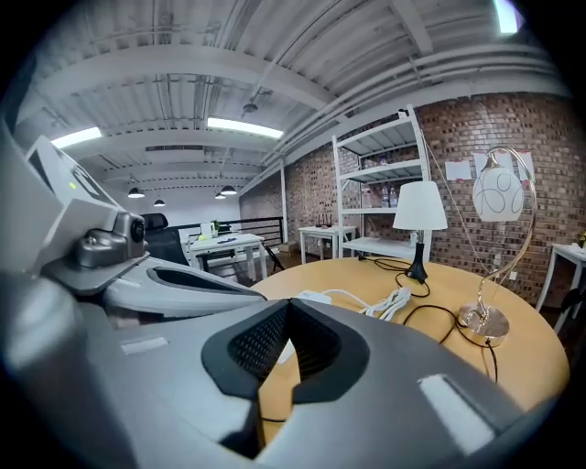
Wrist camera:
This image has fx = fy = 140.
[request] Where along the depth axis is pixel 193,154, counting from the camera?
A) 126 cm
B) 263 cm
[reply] B
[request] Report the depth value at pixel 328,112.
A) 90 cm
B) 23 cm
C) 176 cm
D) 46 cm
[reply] C
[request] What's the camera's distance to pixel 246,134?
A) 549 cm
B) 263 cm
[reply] B
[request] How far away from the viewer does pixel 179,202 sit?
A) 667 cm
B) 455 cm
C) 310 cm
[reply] B
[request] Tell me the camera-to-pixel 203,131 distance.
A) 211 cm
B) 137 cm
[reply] A
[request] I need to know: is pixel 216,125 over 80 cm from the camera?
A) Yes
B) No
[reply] A
